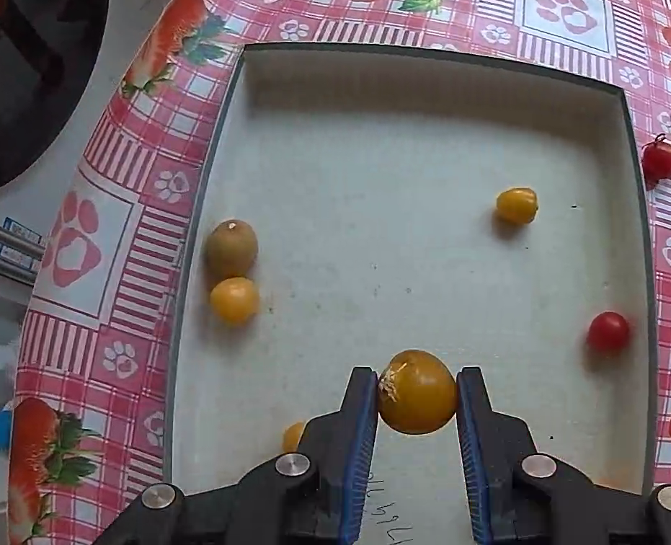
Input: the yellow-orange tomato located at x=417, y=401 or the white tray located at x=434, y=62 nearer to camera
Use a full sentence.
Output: From the camera's viewpoint, the closer of the yellow-orange tomato located at x=417, y=401 and the white tray located at x=434, y=62 is the yellow-orange tomato.
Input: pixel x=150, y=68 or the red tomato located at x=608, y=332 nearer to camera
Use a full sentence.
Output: From the camera's viewpoint, the closer of pixel x=150, y=68 and the red tomato located at x=608, y=332 is the red tomato located at x=608, y=332.
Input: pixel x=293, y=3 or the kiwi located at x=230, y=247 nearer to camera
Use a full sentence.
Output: From the camera's viewpoint, the closer of pixel x=293, y=3 and the kiwi located at x=230, y=247 is the kiwi located at x=230, y=247.
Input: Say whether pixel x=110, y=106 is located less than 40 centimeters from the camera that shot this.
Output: yes
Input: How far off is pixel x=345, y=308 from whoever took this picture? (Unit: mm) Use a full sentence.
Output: From where the picture was taken, pixel x=345, y=308 is about 210 millimeters away.
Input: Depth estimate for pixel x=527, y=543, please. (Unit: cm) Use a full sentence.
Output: The range from the camera to pixel x=527, y=543 is 6.3 centimeters.
